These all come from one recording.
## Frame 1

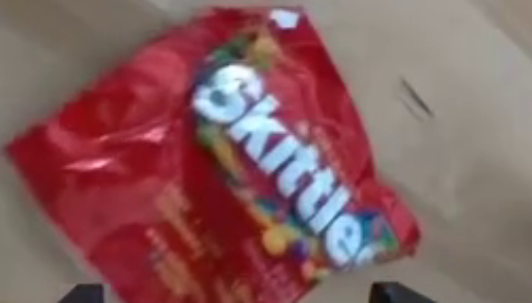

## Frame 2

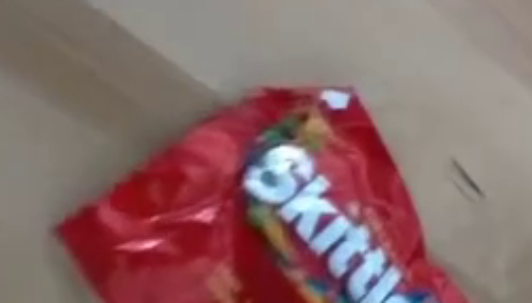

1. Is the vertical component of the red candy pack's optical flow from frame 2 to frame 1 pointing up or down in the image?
up
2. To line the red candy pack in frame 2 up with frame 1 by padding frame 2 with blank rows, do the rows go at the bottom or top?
bottom
